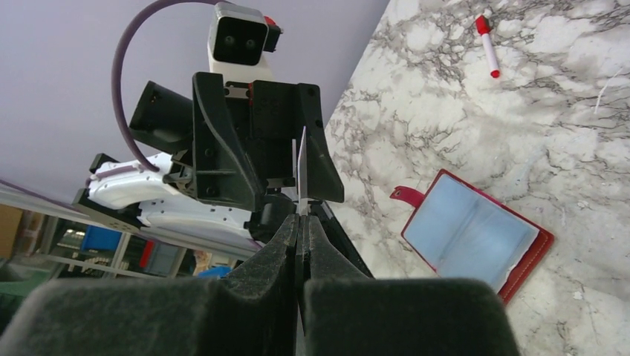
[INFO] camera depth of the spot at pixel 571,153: 11.1 inches
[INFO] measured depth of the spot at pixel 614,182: 9.8 inches
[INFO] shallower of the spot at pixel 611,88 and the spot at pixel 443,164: The spot at pixel 611,88
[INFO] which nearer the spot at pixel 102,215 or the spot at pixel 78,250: The spot at pixel 102,215
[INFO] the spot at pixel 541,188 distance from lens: 11.6 inches
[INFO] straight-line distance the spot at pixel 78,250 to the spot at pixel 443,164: 96.5 inches
